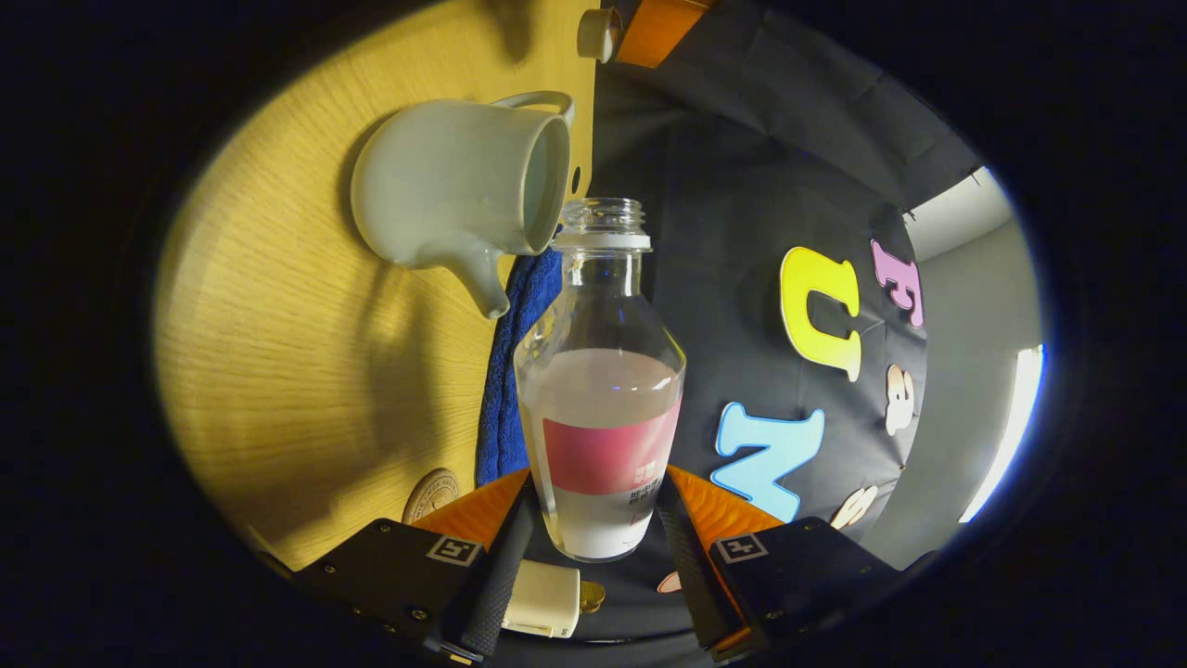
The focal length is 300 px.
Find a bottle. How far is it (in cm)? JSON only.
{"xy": [599, 355], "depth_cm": 8.4}
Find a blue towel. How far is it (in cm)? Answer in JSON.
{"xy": [533, 281], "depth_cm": 27.4}
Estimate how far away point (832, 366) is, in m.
0.55
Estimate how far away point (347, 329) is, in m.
0.09
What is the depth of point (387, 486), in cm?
11.3
